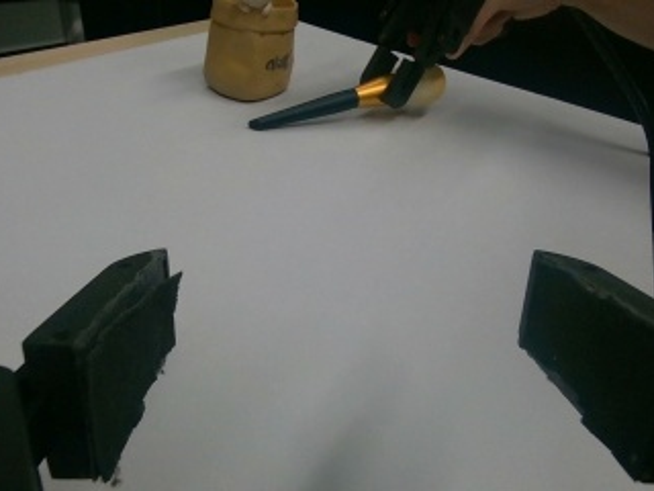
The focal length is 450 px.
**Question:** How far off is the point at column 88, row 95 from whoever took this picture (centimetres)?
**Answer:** Roughly 35.7 centimetres.

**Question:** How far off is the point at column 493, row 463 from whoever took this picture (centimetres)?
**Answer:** Roughly 18.0 centimetres.

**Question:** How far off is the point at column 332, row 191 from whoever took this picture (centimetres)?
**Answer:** Roughly 31.1 centimetres.

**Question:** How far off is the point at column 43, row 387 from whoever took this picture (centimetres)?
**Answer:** Roughly 6.2 centimetres.

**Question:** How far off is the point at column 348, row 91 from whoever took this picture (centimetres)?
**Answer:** Roughly 38.6 centimetres.

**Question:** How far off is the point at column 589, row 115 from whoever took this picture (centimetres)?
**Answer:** Roughly 52.4 centimetres.

